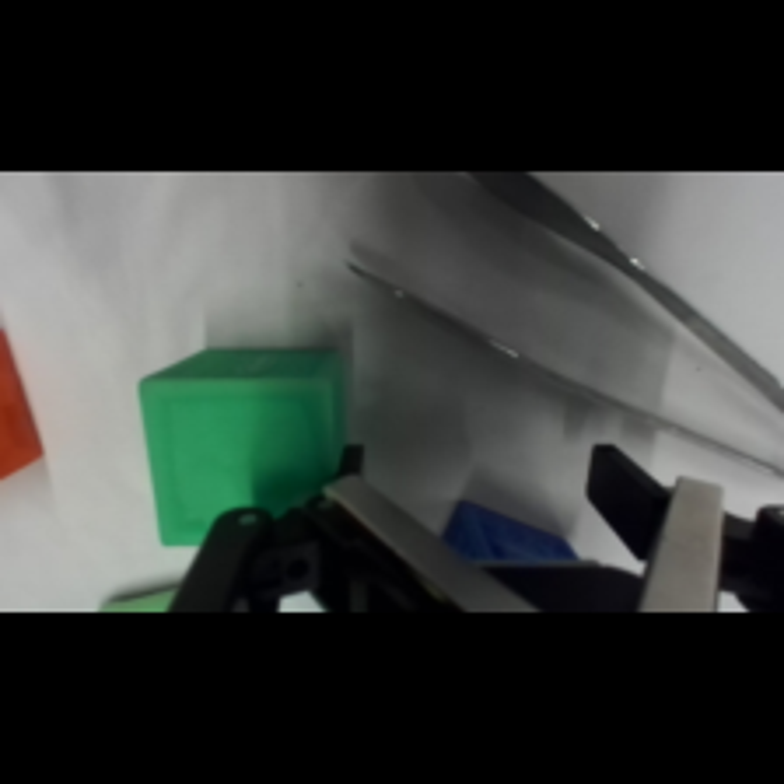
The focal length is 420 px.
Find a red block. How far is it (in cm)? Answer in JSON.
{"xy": [19, 446], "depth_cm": 16.8}
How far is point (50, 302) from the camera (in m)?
0.164
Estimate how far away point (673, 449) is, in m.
0.191
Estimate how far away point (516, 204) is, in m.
0.162
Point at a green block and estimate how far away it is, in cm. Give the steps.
Position in the image: (225, 432)
Edge pixels: (152, 455), (339, 428)
Span in the image = sqrt((339 - 152)^2 + (455 - 428)^2) = 189 px
Actual span ≈ 5.5 cm
Depth = focal length * actual span / span in the image = 420 * 5.5 / 189 = 12.2 cm
